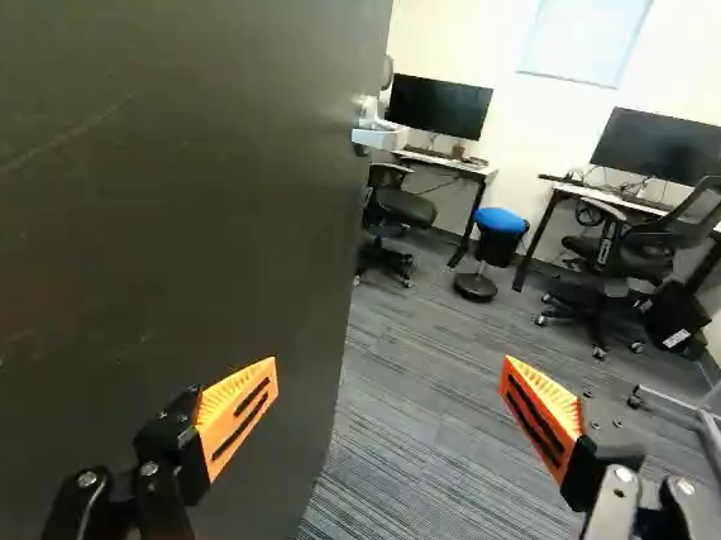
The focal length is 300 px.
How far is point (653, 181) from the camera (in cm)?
210.4
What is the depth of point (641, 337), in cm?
207.7
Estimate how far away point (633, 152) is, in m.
2.005
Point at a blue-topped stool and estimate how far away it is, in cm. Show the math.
Location: (502, 229)
Edge pixels: (465, 296), (507, 210)
Span in the image = sqrt((507 - 465)^2 + (296 - 210)^2) = 96 px
Real span: about 60.5 cm
Distance = focal length * real span / span in the image = 300 * 60.5 / 96 = 189.1 cm
